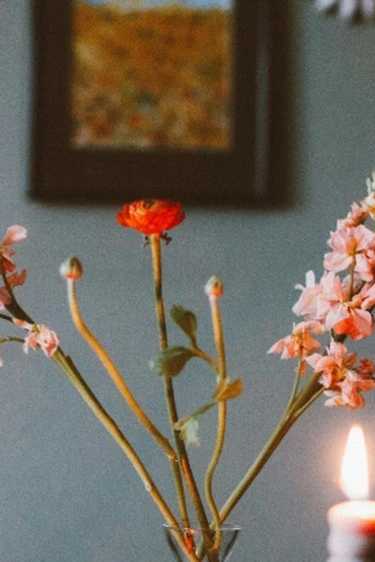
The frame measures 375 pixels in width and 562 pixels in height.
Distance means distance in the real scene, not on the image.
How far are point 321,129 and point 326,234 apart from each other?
0.13m

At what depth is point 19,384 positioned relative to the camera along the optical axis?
54.6 inches

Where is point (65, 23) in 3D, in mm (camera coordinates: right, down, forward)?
(-152, -320, 1419)

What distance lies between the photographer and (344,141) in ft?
4.70

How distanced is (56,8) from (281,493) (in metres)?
0.67

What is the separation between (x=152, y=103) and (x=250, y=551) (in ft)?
1.88

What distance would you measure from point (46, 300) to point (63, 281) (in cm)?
3

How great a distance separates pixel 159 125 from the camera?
4.65ft

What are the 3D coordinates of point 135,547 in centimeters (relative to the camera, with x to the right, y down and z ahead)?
(-7, 33, 137)

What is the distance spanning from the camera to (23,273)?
91cm

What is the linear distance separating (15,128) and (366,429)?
1.91ft

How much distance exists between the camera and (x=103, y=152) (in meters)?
1.41

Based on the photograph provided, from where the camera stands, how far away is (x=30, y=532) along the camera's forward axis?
137cm

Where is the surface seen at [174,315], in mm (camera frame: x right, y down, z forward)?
(-10, 27, 856)

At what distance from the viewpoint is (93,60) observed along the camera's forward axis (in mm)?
1418

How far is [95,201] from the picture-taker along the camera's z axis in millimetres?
1408

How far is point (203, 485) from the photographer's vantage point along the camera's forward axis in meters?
1.37

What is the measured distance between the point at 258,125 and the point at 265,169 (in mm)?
56
